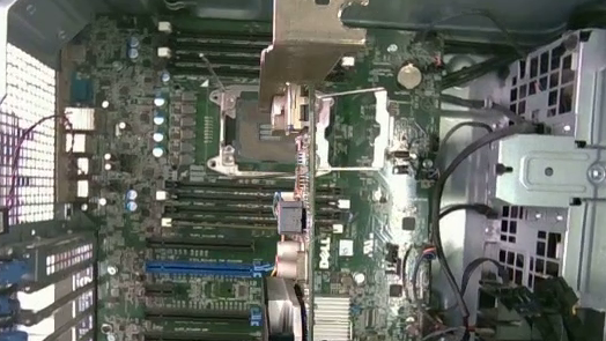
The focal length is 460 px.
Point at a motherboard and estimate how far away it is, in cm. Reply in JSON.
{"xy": [191, 177], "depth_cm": 38.1}
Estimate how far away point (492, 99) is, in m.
0.40
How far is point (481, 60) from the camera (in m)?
0.40
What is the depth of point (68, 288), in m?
0.33
